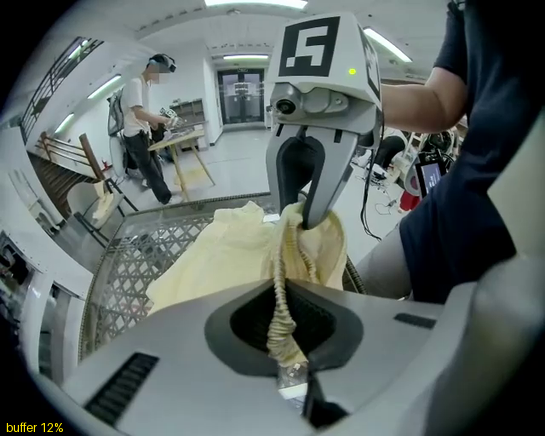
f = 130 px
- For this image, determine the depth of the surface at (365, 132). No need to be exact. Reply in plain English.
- 7 centimetres or so.
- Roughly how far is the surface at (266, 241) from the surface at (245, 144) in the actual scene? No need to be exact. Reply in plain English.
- Straight line: 356 centimetres.
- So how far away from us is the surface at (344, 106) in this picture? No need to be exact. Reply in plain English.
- I'd say 7 centimetres.
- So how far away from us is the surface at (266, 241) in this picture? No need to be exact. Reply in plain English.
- About 22 centimetres from the camera.
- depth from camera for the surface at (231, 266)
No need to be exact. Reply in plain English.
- Its depth is about 18 centimetres.
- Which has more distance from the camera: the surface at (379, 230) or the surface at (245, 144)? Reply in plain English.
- The surface at (245, 144).
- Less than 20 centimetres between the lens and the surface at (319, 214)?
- yep
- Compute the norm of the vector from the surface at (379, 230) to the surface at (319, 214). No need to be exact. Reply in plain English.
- Roughly 161 centimetres in a straight line.
